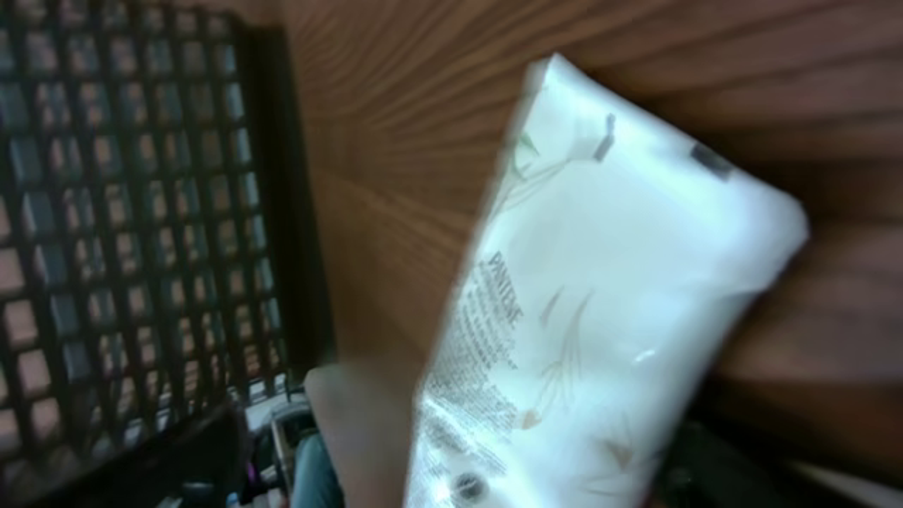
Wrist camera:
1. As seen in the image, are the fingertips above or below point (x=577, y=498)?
above
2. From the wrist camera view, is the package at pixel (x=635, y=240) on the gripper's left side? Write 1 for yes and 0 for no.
0
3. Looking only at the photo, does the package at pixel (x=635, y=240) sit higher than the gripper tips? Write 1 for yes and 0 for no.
1
